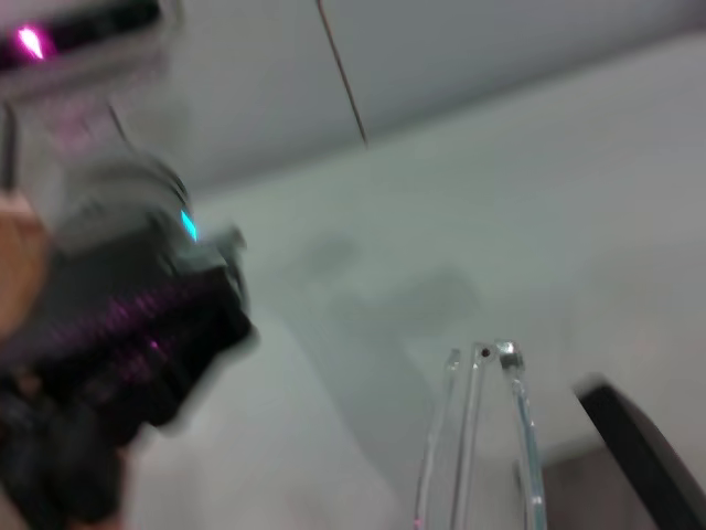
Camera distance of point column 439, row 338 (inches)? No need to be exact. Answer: 20 inches
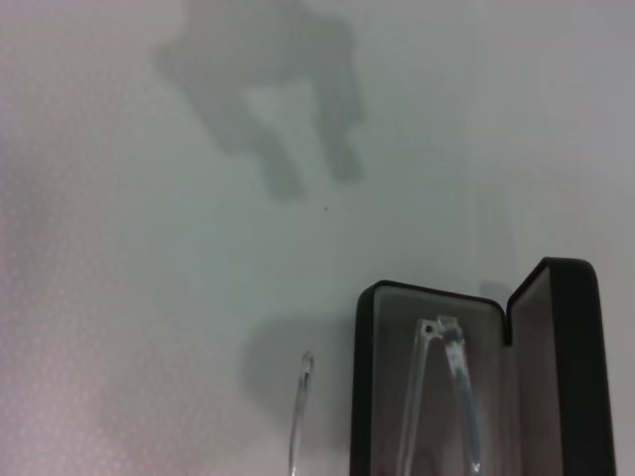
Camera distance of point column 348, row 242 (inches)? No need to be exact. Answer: 10 inches
